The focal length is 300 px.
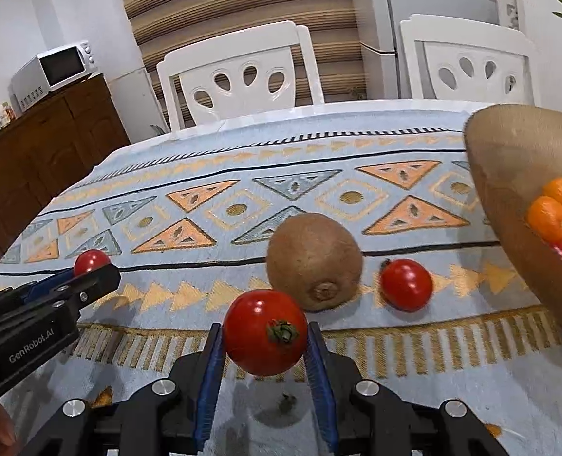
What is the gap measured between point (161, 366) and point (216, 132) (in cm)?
41.0

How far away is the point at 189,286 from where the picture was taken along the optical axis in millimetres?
207

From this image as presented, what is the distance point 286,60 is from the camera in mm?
613

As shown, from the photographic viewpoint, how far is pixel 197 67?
62.4cm

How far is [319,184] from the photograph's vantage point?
0.895ft

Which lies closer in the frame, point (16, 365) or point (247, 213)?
point (16, 365)

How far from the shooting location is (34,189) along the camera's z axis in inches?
40.21

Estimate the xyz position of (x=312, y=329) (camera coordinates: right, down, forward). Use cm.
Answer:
(1.2, 3.8, 10.9)

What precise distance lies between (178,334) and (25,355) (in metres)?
0.105

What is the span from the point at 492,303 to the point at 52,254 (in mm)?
425

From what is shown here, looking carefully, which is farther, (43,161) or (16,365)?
(43,161)

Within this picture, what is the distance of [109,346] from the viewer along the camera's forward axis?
0.174m

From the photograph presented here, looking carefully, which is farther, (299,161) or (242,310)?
(299,161)

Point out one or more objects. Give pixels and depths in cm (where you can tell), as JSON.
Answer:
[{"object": "brown kiwi", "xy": [313, 261], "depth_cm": 15.0}, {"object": "loose small tomato", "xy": [405, 284], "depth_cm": 15.2}, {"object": "wooden bowl", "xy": [504, 180]}]

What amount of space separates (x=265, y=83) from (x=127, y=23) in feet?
4.950

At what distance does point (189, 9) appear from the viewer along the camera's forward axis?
4.455 ft

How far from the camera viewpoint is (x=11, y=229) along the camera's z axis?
893 mm

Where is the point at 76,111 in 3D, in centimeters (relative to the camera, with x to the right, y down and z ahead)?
(-108.3, -66.8, 127.1)
